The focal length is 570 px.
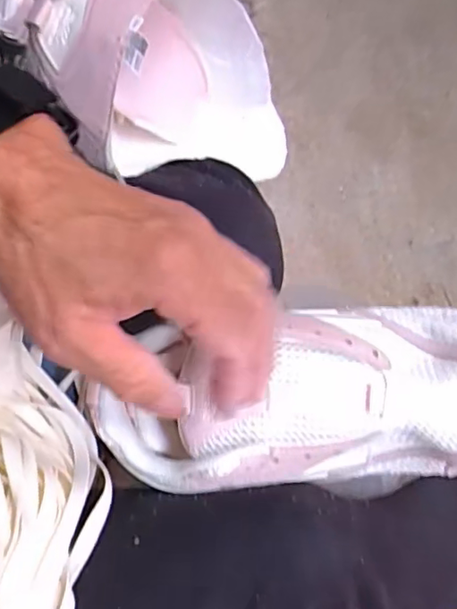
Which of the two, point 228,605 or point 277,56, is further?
point 277,56

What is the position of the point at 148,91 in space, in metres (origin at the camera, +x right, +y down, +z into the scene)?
(-0.065, -0.173, 0.456)

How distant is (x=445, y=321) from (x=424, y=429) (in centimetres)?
7.4

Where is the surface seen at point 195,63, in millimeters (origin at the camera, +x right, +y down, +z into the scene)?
(-26, -186, 435)

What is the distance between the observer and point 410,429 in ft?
1.014

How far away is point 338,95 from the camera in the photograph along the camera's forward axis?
2.713ft

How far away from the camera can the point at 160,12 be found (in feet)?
1.277

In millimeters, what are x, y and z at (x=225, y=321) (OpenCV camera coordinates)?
(-1, 6, 203)

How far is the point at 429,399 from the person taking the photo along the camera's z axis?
1.004 feet

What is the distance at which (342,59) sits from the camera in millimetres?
812

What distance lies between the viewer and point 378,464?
0.345m

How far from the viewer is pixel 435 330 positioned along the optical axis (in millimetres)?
340

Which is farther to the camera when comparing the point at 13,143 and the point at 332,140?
the point at 332,140

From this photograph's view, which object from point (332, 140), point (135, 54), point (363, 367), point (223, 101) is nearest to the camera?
point (363, 367)

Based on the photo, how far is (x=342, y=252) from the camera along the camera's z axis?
0.748m

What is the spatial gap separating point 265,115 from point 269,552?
358mm

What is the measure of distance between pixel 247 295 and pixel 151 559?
145 millimetres

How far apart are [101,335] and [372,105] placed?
731mm

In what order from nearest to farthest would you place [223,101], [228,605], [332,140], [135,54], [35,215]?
[35,215], [228,605], [135,54], [223,101], [332,140]

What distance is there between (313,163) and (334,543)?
595 millimetres

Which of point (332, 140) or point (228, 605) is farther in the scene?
point (332, 140)

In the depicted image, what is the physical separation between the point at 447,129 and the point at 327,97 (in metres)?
0.173

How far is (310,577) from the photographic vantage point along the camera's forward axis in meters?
0.288
